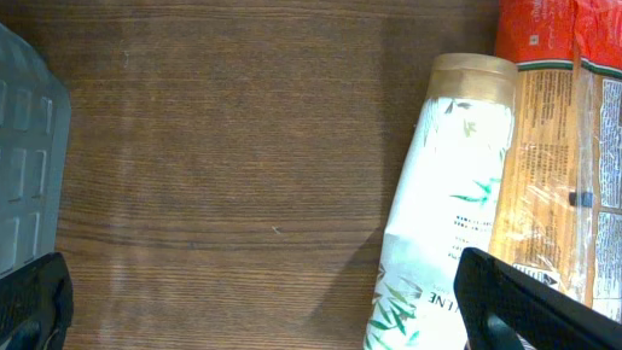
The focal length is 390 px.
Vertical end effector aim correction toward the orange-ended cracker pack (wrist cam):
Up
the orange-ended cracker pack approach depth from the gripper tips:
17 cm
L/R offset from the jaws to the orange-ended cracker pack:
Right by 18 cm
